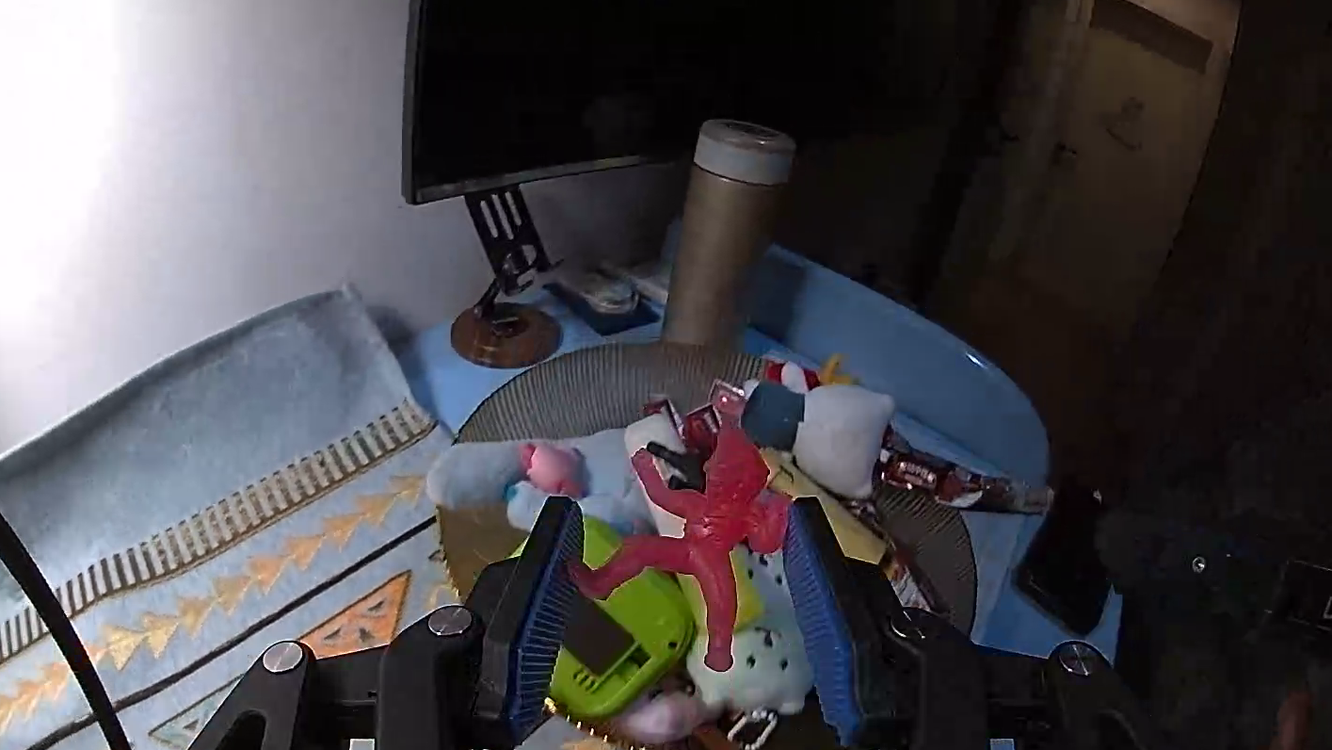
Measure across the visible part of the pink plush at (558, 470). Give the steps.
Actual size ≈ 2.6 cm
Endpoints: (522, 464), (581, 474)
Apparent size = √((581 - 522)² + (474 - 464)²) = 60 px
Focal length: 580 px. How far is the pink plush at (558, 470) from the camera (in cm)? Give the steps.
Depth = focal length · actual size / apparent size = 580 · 2.6 / 60 = 25.1 cm
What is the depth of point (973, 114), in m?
1.476
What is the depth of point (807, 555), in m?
0.095
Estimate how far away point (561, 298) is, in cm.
53.8
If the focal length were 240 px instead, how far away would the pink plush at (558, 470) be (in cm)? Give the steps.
Depth = focal length · actual size / apparent size = 240 · 2.6 / 60 = 10.4 cm
